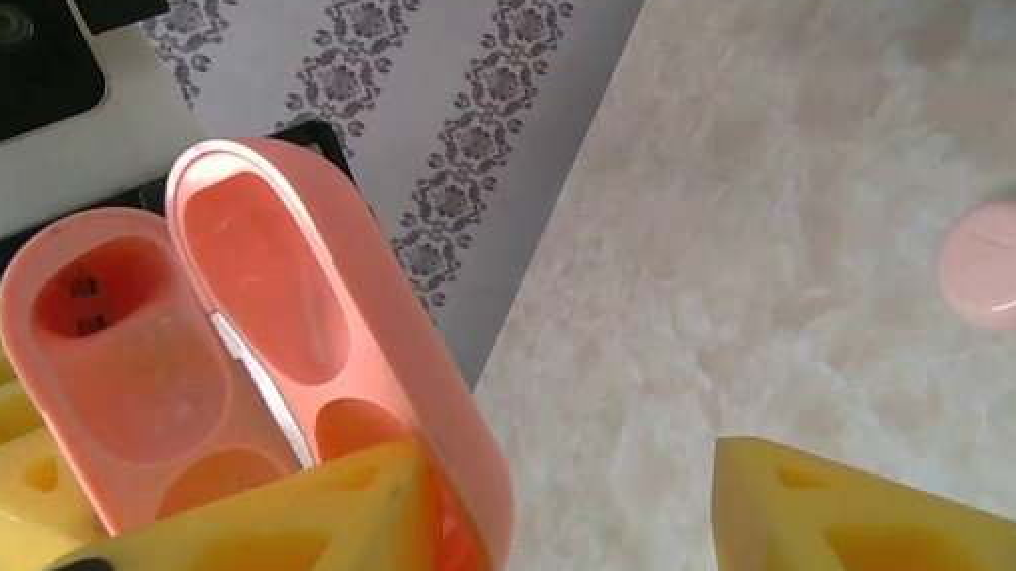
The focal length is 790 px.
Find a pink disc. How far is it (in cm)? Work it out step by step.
Pixel: (1008, 264)
Opposite edges: (1007, 202), (1007, 328)
Span in the image = 328 − 202 = 126 px
Physical span ≈ 4.6 cm
Depth = focal length × physical span ÷ span in the image = 790 × 4.6 ÷ 126 = 28.8 cm
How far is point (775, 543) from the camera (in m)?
0.067
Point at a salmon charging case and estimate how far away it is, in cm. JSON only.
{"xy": [214, 350], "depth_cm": 10.3}
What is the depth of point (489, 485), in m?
0.086
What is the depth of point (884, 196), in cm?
36.9
